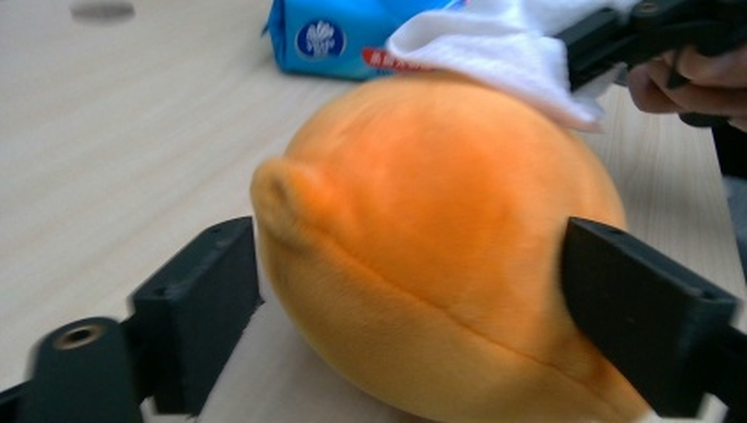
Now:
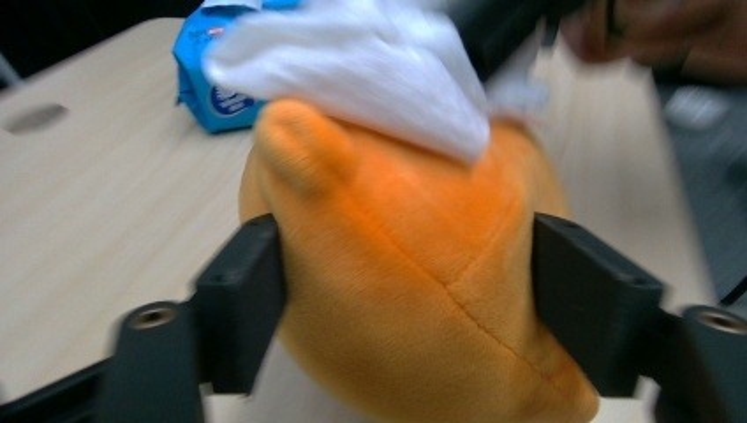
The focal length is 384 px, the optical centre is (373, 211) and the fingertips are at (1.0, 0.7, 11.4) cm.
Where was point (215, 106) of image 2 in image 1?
[300, 46]
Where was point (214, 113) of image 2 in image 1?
[295, 53]
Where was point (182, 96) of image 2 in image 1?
[269, 27]
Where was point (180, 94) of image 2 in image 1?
[268, 25]
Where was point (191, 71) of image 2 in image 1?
[288, 4]
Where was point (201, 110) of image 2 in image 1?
[284, 46]
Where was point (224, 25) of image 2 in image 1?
out of view
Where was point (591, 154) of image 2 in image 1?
[656, 170]
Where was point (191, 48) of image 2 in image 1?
out of view
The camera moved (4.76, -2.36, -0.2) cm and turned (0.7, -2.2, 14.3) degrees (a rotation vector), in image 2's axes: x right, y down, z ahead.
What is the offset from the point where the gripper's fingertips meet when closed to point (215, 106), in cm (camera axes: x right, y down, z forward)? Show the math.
Same point in image 1: (300, 46)
Lens distortion: small
With the camera's turn undone = (300, 46) rotated by (-0.7, 2.2, -14.3) degrees = (278, 74)
Parallax in x = 278 - 215 = 63 px
Pixels from centre = 278 - 373 = -95 px
Depth = (focal length * move right - pixels from centre * move ahead) / parallax = (384 * 4.76 - (-95) * (-0.2)) / 63 = (1827.84 - 19) / 63 = 1808.84 / 63 = 28.7 cm
Right of the camera = (x - centre x) * depth / focal length = (215 - 373) * 28.7 / 384 = -11.8 cm
Down from the camera = (y - centre y) * depth / focal length = (106 - 211) * 28.7 / 384 = -7.8 cm
Offset = (right, down, depth) - fingertips = (-11.8, -7.8, 28.7) - (1.0, 0.7, 11.4) = (-12.8, -8.5, 17.3) cm
If I closed now, would that point be between the fingertips? no
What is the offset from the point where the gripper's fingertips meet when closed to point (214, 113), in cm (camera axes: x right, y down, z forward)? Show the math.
Same point in image 1: (295, 53)
Lens distortion: small
With the camera's turn undone = (295, 53) rotated by (-0.7, 2.2, -14.3) degrees = (275, 82)
Parallax in x = 275 - 214 = 61 px
Pixels from centre = 275 - 373 = -98 px
Depth = (focal length * move right - pixels from centre * move ahead) / parallax = (384 * 4.76 - (-98) * (-0.2)) / 61 = (1827.84 - 19.6) / 61 = 1808.24 / 61 = 29.6 cm
Right of the camera ~ -12.4 cm
Down from the camera ~ -7.7 cm
Offset = (right, down, depth) - fingertips = (-12.4, -7.7, 29.6) - (1.0, 0.7, 11.4) = (-13.4, -8.4, 18.2) cm
If I closed now, would that point be between the fingertips? no
